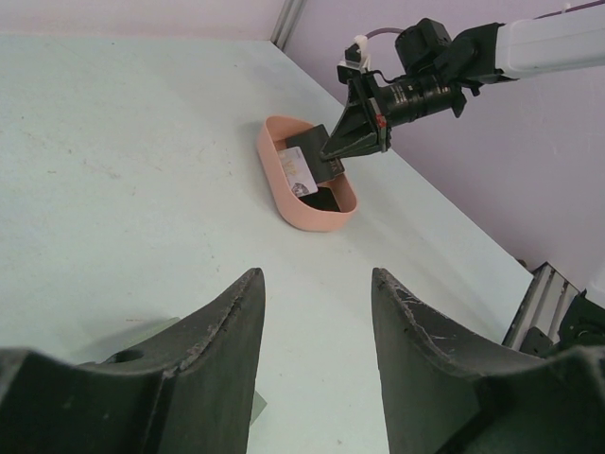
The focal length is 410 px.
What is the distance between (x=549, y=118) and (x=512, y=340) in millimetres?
375

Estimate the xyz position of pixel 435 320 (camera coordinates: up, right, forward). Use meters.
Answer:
(-0.022, 0.031, 0.093)

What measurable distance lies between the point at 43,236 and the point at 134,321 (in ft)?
0.369

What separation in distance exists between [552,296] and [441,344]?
0.708m

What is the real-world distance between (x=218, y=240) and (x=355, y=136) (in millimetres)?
232

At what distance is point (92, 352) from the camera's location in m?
0.317

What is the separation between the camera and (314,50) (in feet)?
2.898

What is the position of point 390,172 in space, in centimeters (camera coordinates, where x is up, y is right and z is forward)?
(9.6, 15.7, 71.2)

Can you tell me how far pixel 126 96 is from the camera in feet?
1.780

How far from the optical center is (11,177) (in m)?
0.391

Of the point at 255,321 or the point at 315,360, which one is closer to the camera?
the point at 255,321

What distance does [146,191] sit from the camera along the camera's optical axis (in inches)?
17.69

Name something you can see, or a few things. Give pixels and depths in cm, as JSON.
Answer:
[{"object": "pale-faced card", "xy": [300, 176], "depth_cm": 53.9}]

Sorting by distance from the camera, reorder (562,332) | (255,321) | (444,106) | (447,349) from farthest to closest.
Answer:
(444,106)
(562,332)
(255,321)
(447,349)

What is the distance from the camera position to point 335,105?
798mm

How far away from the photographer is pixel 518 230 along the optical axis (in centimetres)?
74.4

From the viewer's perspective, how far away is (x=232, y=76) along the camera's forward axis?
2.301 ft

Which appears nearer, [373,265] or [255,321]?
[255,321]
